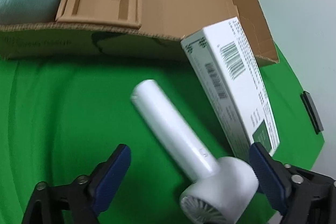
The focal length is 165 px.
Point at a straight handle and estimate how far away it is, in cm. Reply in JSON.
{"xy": [189, 149], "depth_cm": 15.0}
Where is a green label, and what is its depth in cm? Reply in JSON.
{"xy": [263, 135], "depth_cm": 18.6}
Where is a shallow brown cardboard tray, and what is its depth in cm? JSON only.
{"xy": [245, 1], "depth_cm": 34.7}
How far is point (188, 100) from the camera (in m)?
0.21
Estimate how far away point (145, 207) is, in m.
0.13
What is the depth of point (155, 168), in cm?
15.4
